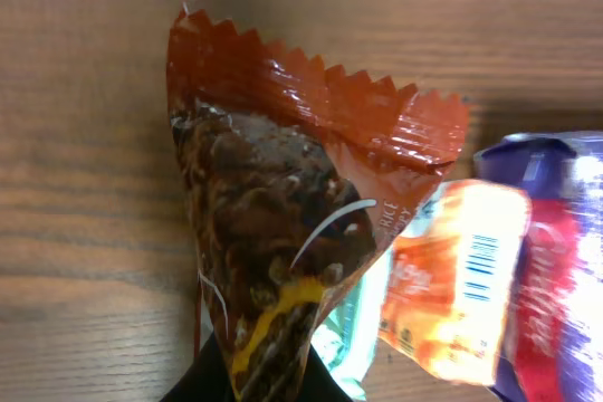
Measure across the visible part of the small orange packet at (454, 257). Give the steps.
Actual size ≈ 7.3 cm
Edge pixels: (430, 372), (472, 180)
Size in pixels = √((472 - 430)² + (372 - 180)²) = 197 px
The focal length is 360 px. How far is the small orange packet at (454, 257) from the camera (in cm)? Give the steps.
Depth = focal length × actual size / size in pixels = 360 × 7.3 / 197 = 13.3 cm
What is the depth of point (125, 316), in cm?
16.4
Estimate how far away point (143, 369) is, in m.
0.164
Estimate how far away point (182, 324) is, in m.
0.168
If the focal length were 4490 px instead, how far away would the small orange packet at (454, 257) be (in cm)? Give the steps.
Depth = focal length × actual size / size in pixels = 4490 × 7.3 / 197 = 166.4 cm
